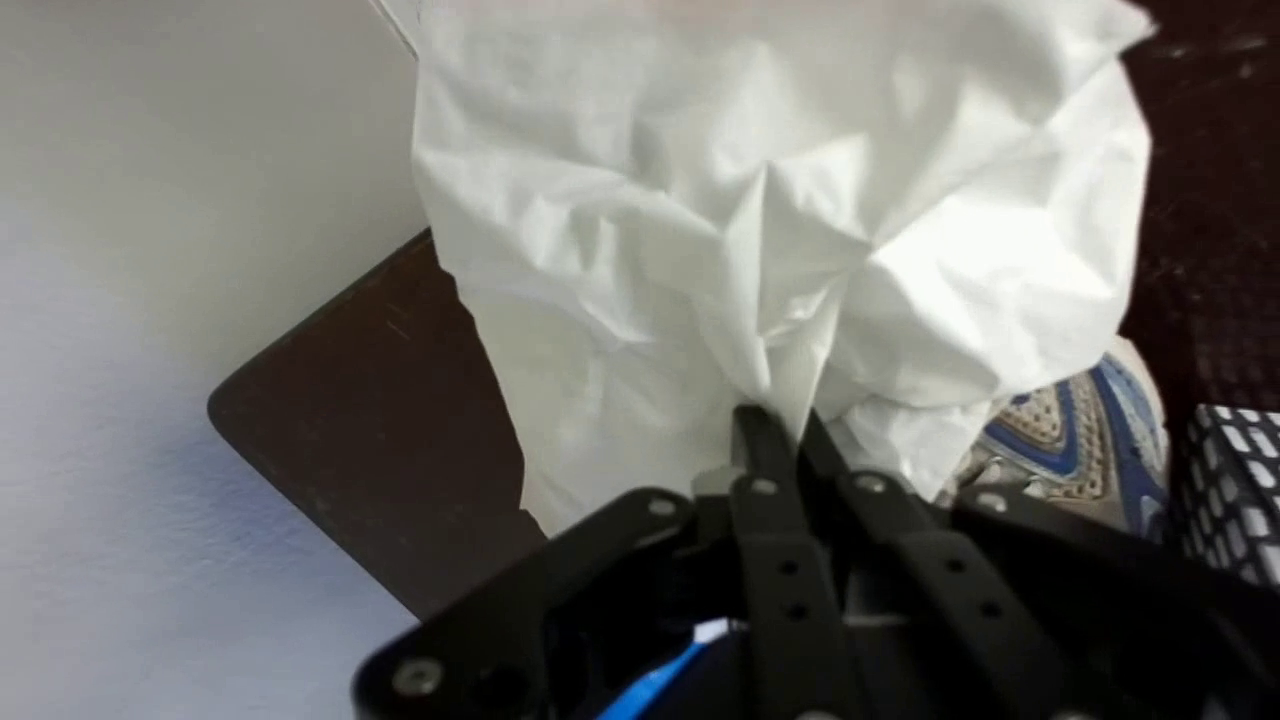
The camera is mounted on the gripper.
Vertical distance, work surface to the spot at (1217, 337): 0.0 in
